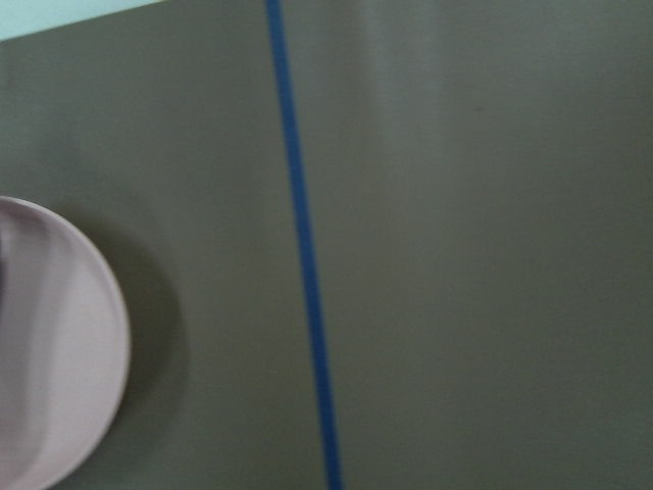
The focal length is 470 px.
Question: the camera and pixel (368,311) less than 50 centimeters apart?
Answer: yes

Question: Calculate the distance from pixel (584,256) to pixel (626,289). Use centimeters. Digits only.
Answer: 3.1

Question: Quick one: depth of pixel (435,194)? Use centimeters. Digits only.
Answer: 29.6

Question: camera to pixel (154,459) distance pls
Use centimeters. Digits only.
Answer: 32.0

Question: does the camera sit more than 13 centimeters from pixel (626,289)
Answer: yes

